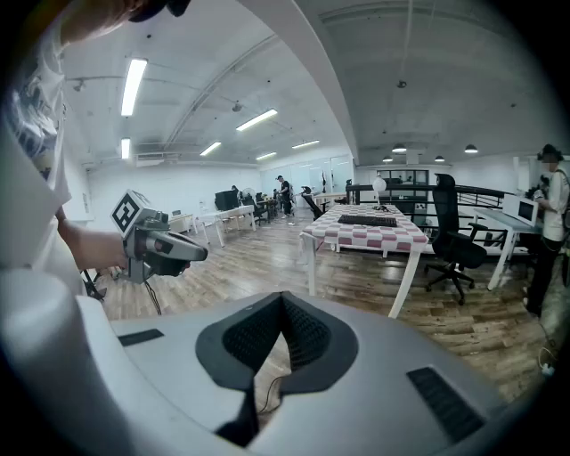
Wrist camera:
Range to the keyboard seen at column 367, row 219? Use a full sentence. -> As far as I can tell, the keyboard seen at column 367, row 219 is 1.0 metres from the camera.
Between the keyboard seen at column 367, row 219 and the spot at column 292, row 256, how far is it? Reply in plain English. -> Straight-line distance, the spot at column 292, row 256 to the keyboard seen at column 367, row 219: 1.5 metres.
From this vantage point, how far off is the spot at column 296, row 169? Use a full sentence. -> The distance from the camera to the spot at column 296, row 169 comes out to 6.7 metres.
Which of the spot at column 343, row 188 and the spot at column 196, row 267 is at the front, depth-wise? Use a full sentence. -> Of the spot at column 343, row 188 and the spot at column 196, row 267, the one in front from the camera's view is the spot at column 196, row 267.
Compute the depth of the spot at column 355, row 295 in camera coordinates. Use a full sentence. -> The spot at column 355, row 295 lies at roughly 1.2 metres from the camera.
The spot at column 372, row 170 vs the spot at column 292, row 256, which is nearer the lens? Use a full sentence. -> Of the spot at column 372, row 170 and the spot at column 292, row 256, the one in front from the camera's view is the spot at column 292, row 256.
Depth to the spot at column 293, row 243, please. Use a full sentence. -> In this image, the depth of the spot at column 293, row 243 is roughly 2.8 metres.
